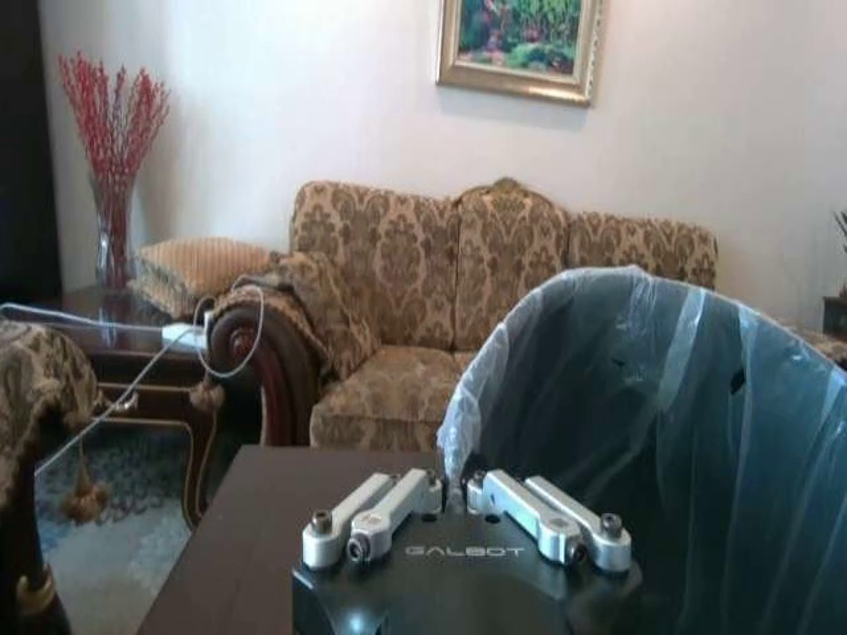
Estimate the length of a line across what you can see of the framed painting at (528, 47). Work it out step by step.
Real span ≈ 80.2 cm
Edge pixels: (441, 41), (598, 53)
Span in pixels = √((598 − 441)² + (53 − 41)²) = 157 px
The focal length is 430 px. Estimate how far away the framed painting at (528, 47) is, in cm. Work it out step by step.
Distance from the camera = focal length × real span ÷ span in pixels = 430 × 80.2 ÷ 157 = 219.7 cm
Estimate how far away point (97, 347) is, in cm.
140.3
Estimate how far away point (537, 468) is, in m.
0.248
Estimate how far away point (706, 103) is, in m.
2.303
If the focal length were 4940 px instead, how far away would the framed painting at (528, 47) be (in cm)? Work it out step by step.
Distance from the camera = focal length × real span ÷ span in pixels = 4940 × 80.2 ÷ 157 = 2523.5 cm
